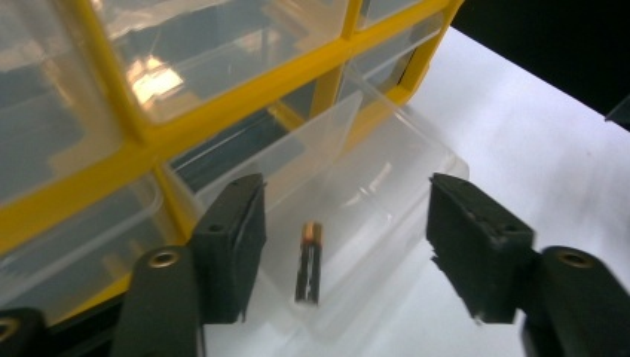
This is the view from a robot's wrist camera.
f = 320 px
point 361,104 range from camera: 20 cm
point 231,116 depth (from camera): 15 cm
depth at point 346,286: 12 cm
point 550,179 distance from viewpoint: 31 cm
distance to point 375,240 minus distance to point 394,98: -6 cm
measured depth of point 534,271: 7 cm
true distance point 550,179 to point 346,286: 29 cm
